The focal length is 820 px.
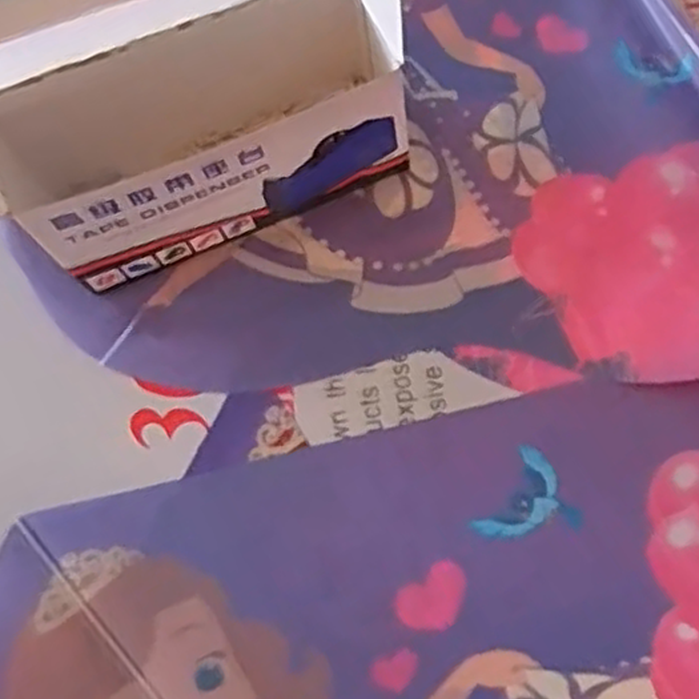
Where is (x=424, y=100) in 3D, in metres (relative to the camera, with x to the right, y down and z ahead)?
(0.050, -0.165, 0.526)

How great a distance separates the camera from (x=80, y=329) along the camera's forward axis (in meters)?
0.510

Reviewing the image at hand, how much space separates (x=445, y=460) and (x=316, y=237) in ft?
0.525

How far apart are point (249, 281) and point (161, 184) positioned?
9.4cm

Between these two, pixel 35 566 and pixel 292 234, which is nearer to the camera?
pixel 35 566

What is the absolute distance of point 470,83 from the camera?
53.1 centimetres

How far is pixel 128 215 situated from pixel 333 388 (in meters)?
0.145

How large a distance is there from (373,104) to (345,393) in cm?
16.2

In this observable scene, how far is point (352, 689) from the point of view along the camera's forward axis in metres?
0.416

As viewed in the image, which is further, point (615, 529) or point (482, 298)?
point (482, 298)

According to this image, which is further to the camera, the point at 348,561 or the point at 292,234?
the point at 292,234

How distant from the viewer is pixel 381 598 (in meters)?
0.430

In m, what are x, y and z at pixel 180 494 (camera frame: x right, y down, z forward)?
(-0.088, 0.076, 0.464)

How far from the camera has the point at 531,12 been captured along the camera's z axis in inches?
21.22

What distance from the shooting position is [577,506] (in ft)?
1.412

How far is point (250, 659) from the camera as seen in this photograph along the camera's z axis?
42.9 cm

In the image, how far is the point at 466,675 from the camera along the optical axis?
0.411m

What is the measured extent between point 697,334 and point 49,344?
37.5 cm

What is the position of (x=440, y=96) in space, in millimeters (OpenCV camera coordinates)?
(61, -168, 528)

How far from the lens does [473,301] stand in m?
0.481

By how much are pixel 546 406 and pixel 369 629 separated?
14.7cm
